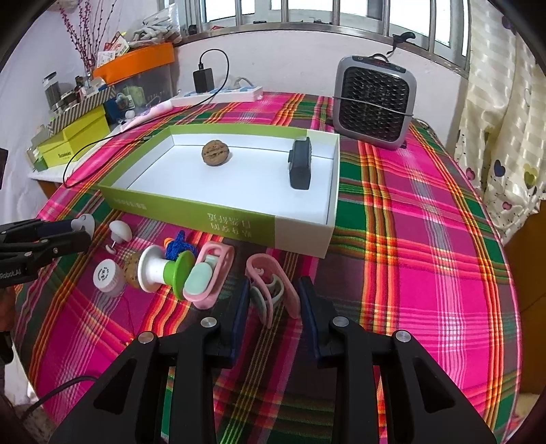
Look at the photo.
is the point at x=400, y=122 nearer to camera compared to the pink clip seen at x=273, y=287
No.
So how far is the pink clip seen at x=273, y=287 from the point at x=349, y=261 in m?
Approximately 0.068 m.
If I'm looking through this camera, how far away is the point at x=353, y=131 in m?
About 0.264 m.
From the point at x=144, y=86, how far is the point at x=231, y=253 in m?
Straight line: 0.636 m.
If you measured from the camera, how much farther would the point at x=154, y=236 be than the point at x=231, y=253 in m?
It's 0.027 m farther away.
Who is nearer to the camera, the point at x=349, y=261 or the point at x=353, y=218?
The point at x=349, y=261 sits closer.
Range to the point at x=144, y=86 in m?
Roughly 0.433 m from the viewpoint.
